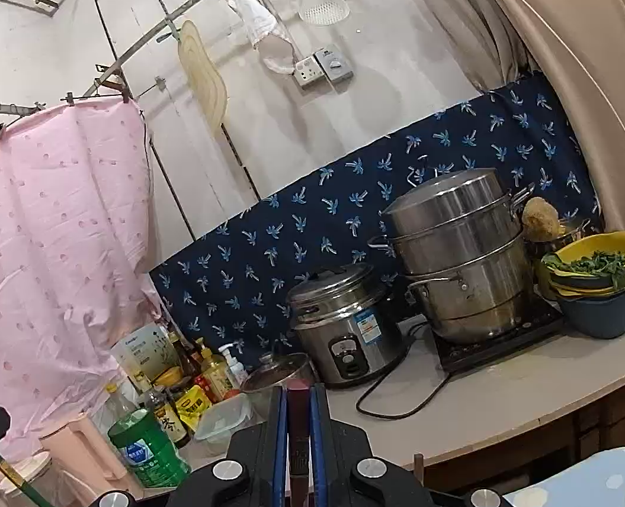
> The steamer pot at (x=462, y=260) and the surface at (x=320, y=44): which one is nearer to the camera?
steamer pot at (x=462, y=260)
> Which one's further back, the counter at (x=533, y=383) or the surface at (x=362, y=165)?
surface at (x=362, y=165)
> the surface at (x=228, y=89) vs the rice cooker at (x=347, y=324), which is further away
surface at (x=228, y=89)
